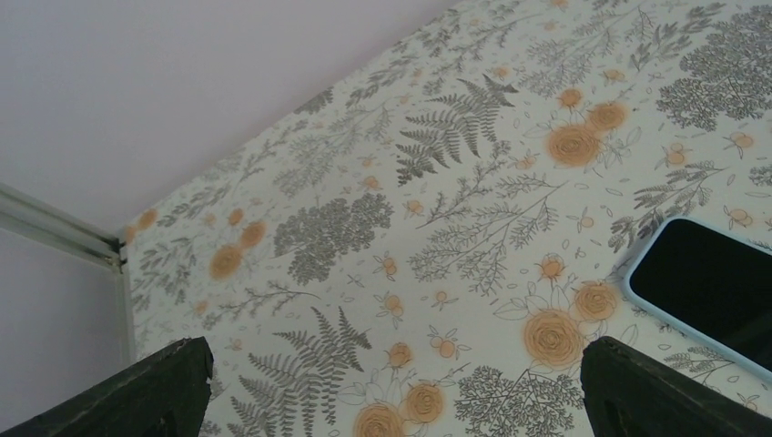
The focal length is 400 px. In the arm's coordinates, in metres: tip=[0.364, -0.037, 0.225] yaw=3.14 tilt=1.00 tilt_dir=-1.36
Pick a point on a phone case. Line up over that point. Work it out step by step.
Phone case: at (730, 354)
Spot straight below the gripper: (495, 417)
Error right in the picture ≈ 0.146 m
Error up in the picture ≈ 0.029 m
Picture right, in the arm's axes = (cos(yaw), sin(yaw)) = (cos(3.14), sin(3.14)) = (-1.000, 0.002)
Picture up, in the arm's axes = (-sin(yaw), cos(yaw)) = (-0.002, -1.000)
Move = error right * picture right + error up * picture up = 0.146 * (-1.000, 0.002) + 0.029 * (-0.002, -1.000) = (-0.146, -0.029) m
Goal = tip + move = (0.364, -0.037) + (-0.146, -0.029) = (0.218, -0.066) m
Length of the move = sqrt((-0.146)^2 + (-0.029)^2) = 0.149 m
Lined up before moving (within 0.02 m)? 0.149 >= 0.02, so no
